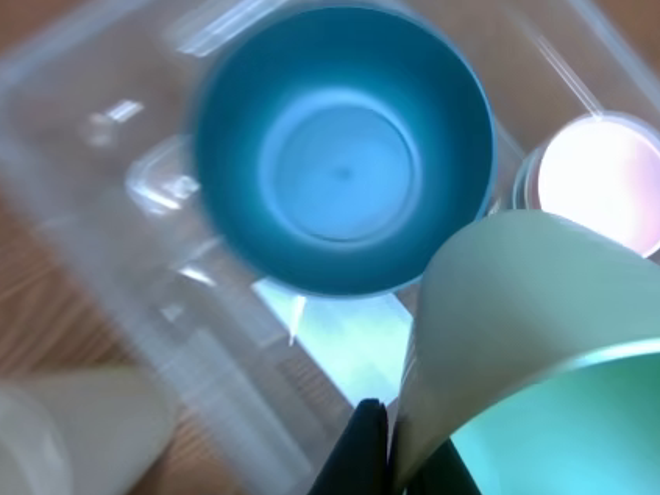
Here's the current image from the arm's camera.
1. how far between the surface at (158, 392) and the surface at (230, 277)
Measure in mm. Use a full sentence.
A straight line from the surface at (158, 392) to the surface at (230, 277) would be 91 millimetres long.
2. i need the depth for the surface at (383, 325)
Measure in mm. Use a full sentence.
The distance from the camera to the surface at (383, 325) is 357 millimetres.
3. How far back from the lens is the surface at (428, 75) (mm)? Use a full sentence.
From where the picture was taken, the surface at (428, 75) is about 308 millimetres away.
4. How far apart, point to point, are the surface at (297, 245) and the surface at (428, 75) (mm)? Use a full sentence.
The actual distance between the surface at (297, 245) and the surface at (428, 75) is close to 134 millimetres.
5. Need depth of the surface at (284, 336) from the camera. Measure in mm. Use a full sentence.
The estimated depth of the surface at (284, 336) from the camera is 361 millimetres.
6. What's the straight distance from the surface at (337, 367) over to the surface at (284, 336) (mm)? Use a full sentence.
The Euclidean distance from the surface at (337, 367) to the surface at (284, 336) measures 43 millimetres.
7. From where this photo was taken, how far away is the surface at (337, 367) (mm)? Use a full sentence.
The surface at (337, 367) appears at a camera distance of 355 millimetres.
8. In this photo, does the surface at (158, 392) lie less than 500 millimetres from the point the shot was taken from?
Yes
